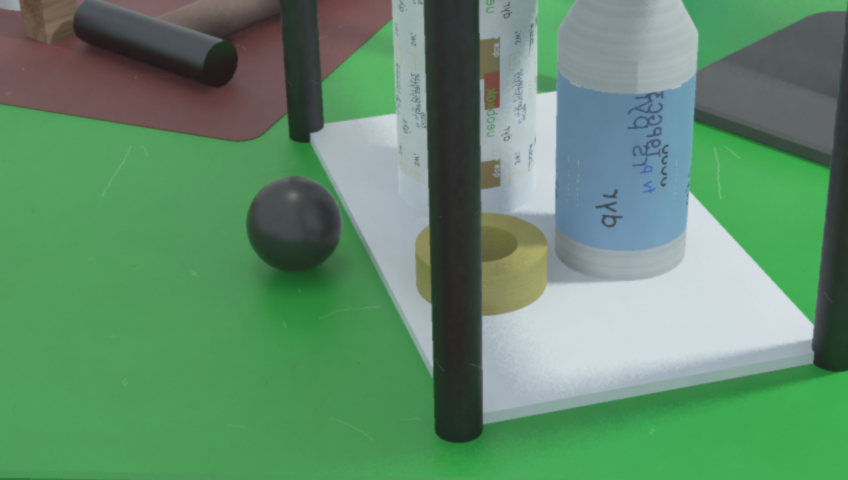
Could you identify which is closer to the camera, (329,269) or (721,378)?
(721,378)

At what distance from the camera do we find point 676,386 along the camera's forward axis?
660mm

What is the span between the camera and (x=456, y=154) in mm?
573

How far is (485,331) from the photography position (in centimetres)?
69.1

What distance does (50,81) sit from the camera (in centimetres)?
94.1

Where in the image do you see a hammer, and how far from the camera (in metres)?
(174,35), 0.930 metres

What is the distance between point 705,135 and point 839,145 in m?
0.238

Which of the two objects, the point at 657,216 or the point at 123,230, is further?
the point at 123,230

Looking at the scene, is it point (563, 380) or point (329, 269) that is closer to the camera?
point (563, 380)

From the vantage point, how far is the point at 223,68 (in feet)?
3.037

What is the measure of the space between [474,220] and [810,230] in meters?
0.242

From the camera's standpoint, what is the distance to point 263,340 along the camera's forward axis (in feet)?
2.293

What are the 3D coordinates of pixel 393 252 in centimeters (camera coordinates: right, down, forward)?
(-1.4, 0.6, 75.1)

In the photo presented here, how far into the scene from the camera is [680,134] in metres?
0.700

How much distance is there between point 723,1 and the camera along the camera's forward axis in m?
1.026

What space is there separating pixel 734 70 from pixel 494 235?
24.1cm

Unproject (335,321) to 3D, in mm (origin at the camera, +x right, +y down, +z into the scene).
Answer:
(-38, 35, 711)

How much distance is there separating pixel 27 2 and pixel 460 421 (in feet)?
1.591
